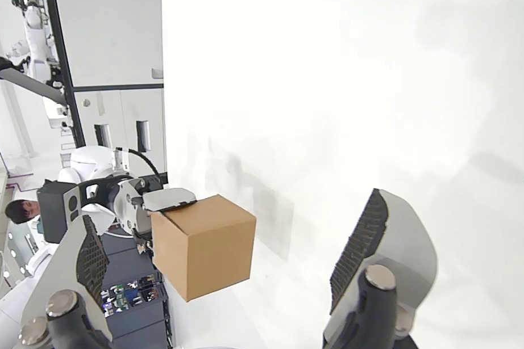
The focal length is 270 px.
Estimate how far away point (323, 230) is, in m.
0.281
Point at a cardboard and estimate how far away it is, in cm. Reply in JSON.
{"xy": [202, 242], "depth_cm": 26.1}
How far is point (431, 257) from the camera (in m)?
0.076
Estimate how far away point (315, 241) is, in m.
0.295
